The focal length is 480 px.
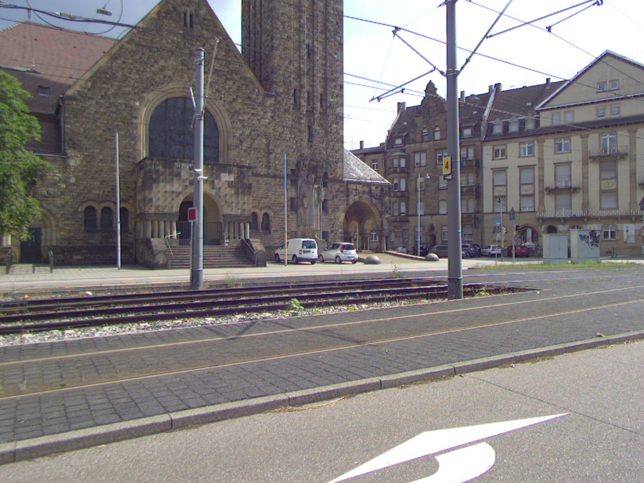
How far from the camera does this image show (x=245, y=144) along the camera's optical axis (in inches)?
1505

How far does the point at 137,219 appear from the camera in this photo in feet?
110

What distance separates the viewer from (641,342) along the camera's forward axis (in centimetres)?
669

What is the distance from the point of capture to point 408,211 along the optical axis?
240ft

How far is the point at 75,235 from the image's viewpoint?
105 feet

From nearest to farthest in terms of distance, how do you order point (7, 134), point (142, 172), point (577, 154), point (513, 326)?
point (513, 326) < point (7, 134) < point (142, 172) < point (577, 154)

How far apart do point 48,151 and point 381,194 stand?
27354mm

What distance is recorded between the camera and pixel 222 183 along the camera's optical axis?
3342 cm

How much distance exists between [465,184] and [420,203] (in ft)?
24.8

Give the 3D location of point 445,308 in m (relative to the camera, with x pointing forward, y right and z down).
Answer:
(9.39, 2.40, 1.26)

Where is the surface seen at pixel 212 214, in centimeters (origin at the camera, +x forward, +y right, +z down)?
(3613, -826, -197)

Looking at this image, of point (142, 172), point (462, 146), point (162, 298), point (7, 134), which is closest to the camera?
point (162, 298)

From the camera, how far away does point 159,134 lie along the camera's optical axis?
116 feet

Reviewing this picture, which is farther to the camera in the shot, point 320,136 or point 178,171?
point 320,136

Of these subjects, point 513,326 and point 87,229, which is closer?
point 513,326

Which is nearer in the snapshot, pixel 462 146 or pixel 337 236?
pixel 337 236

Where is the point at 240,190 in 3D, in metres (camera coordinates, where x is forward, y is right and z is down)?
(34.07, -5.78, -3.50)

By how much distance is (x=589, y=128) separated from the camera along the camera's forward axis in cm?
5966

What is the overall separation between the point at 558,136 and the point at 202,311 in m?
63.2

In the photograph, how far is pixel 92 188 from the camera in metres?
32.4

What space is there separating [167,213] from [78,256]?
6567 mm

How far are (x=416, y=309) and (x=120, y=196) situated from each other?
29.0 meters

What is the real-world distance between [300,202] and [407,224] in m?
36.3
